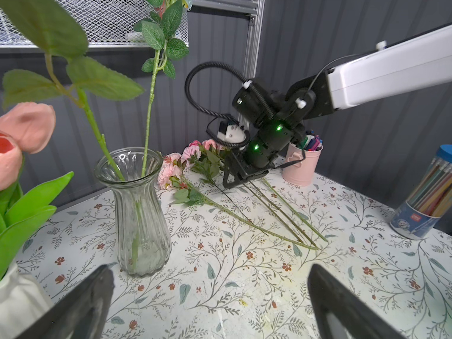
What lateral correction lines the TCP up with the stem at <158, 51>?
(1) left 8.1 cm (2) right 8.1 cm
1

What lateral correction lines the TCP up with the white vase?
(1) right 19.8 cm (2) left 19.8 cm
2

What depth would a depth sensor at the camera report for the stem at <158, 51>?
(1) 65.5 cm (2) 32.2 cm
2

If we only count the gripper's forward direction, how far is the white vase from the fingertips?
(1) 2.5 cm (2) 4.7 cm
2

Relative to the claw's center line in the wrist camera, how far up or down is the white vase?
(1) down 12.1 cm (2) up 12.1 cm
1

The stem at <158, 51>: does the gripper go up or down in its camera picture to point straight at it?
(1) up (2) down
1

